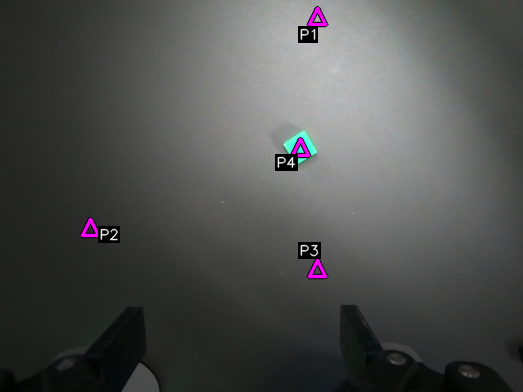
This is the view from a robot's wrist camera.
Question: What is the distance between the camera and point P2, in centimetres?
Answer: Roughly 60.3 centimetres.

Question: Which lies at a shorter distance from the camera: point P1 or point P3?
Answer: Pretty sure it's point P1.

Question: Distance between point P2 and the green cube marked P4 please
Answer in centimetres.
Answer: Around 40.1 centimetres.

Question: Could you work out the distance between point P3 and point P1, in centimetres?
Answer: I get 39.3 centimetres.

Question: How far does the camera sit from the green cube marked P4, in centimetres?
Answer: Approximately 51.5 centimetres.

